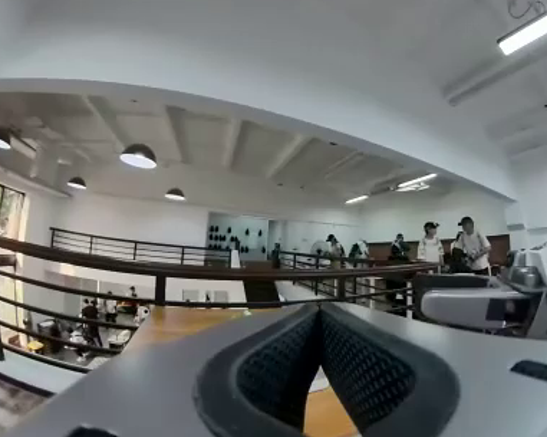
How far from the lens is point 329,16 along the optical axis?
1820 mm

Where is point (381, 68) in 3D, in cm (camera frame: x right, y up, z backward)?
(119.9, 176.9, -197.8)

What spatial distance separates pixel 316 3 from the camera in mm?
1698

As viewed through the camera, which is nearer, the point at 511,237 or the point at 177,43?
the point at 177,43

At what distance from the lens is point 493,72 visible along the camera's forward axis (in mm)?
1557

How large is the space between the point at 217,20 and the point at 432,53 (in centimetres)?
261.1

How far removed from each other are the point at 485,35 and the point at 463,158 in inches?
66.89

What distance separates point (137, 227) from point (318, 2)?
22.102 ft

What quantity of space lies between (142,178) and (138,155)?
385.9 centimetres

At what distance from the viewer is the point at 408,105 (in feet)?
6.664

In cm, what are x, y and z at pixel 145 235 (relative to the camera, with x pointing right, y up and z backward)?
(-374.1, -51.8, -616.7)

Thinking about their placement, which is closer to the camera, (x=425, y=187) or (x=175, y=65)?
(x=175, y=65)

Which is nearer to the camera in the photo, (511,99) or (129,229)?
(511,99)

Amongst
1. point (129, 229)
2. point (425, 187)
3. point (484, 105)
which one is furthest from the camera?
point (129, 229)

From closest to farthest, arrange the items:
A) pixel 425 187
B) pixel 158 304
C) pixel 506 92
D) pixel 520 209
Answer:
pixel 158 304, pixel 506 92, pixel 520 209, pixel 425 187

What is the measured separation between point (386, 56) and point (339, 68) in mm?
935

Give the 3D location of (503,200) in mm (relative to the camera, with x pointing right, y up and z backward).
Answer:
(4475, 257, -2817)

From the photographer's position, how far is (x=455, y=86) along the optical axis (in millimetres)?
2140

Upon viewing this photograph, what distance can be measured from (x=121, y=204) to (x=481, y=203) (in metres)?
9.551

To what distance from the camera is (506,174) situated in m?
2.738

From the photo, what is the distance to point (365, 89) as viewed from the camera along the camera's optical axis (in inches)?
72.80

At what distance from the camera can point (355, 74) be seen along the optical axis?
1.844 meters

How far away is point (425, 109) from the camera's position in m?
2.131
